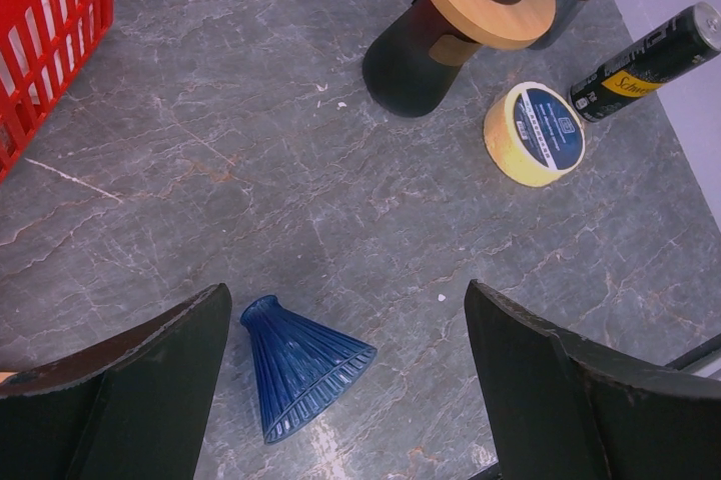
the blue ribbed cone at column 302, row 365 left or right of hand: left
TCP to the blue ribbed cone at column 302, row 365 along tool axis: 3.3 centimeters
